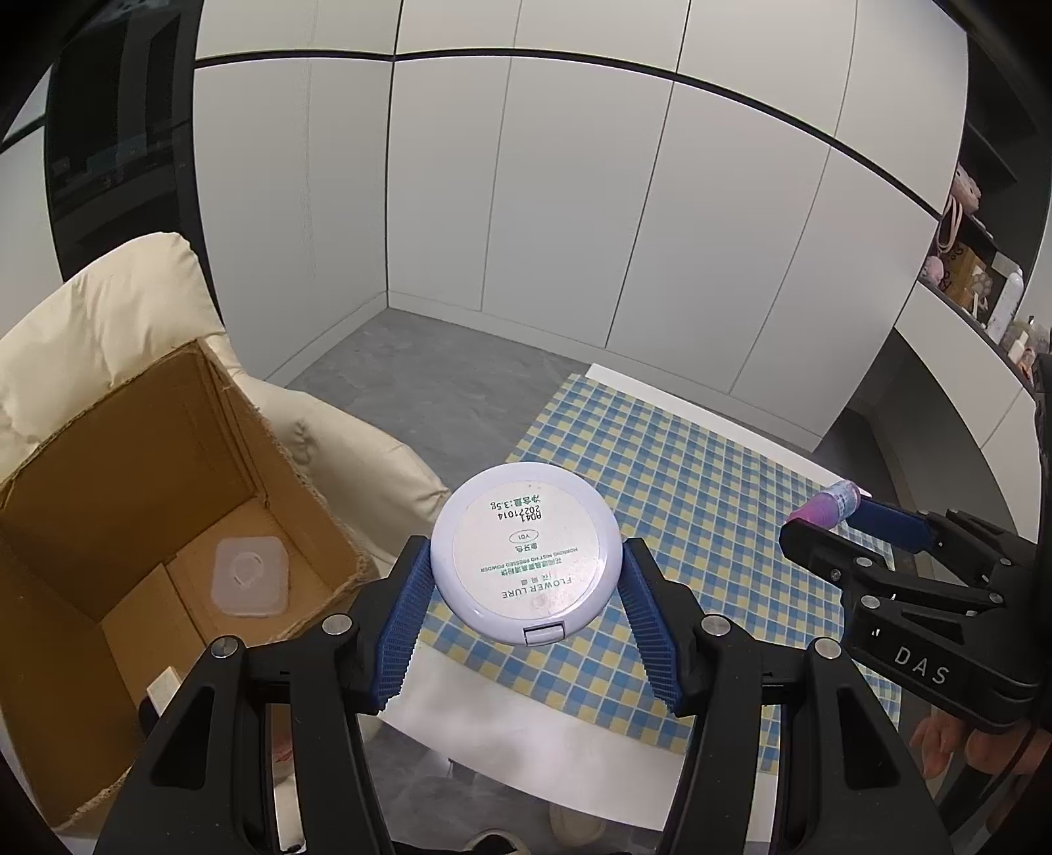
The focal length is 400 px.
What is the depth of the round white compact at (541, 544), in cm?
11.6
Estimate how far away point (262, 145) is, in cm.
64.5
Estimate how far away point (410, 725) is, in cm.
25.0
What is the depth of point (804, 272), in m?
0.911
